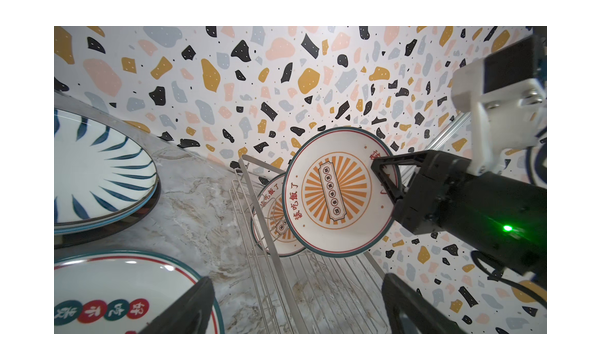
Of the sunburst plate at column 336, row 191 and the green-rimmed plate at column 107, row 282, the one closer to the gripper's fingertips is the sunburst plate.
